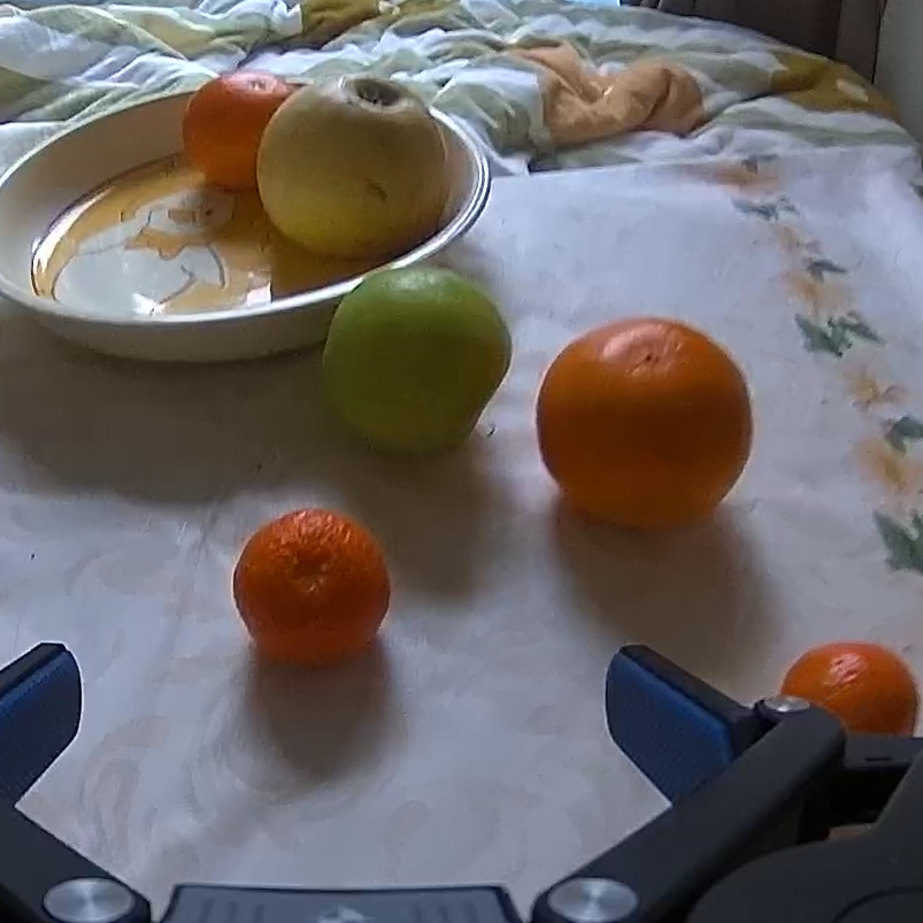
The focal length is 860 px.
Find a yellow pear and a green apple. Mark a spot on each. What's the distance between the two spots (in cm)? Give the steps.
Yellow pear: at (354, 155), depth ≈ 27.7 cm
Green apple: at (417, 347), depth ≈ 22.2 cm
Difference in the image plane ≈ 7.4 cm
Depth difference = 27.7 − 22.2 = 5.5 cm
Distance = √(difference in the image plane² + depth difference²) = √(7.4² + 5.5²) = 9.2 cm
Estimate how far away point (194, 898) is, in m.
0.058
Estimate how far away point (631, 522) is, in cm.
21.2
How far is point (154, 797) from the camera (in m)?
0.176
